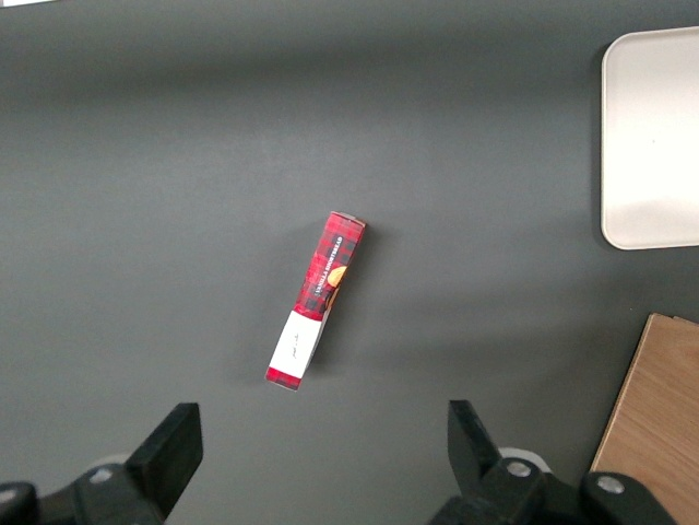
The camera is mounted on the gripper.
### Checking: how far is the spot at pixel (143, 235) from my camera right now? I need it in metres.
approx. 0.557 metres

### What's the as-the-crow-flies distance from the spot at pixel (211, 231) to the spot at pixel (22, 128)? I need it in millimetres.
approx. 272 millimetres

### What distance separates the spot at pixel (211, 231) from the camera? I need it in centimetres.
approx. 55.4 centimetres

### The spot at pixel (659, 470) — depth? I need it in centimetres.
approx. 49.0 centimetres

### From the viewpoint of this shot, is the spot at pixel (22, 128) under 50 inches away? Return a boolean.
true

